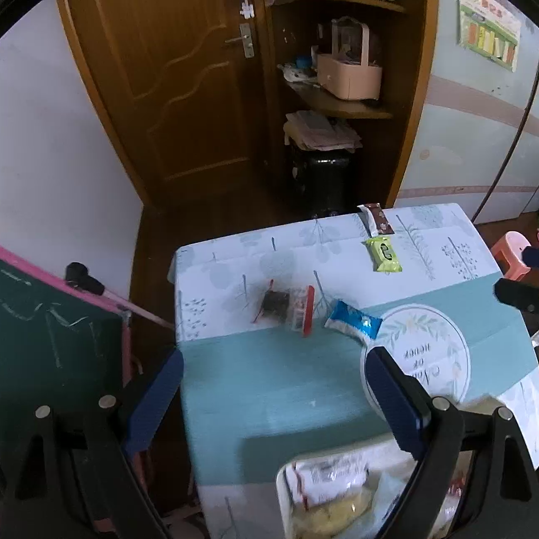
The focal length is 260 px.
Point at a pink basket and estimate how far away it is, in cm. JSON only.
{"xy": [349, 77], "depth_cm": 61.9}
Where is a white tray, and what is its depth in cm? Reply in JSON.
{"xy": [281, 482], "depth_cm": 21.2}
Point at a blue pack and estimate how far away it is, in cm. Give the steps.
Pixel: (352, 326)
Endpoints: (348, 336), (360, 310)
Apparent size = sqrt((360 - 348)^2 + (336 - 310)^2) = 29 px
Physical size: about 4.2 cm
Distance = focal length * physical size / apparent size = 260 * 4.2 / 29 = 37.7 cm
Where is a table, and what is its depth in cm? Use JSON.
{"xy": [273, 386], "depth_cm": 33.7}
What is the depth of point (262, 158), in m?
1.384
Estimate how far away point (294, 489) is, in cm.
23.3
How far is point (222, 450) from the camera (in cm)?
29.4
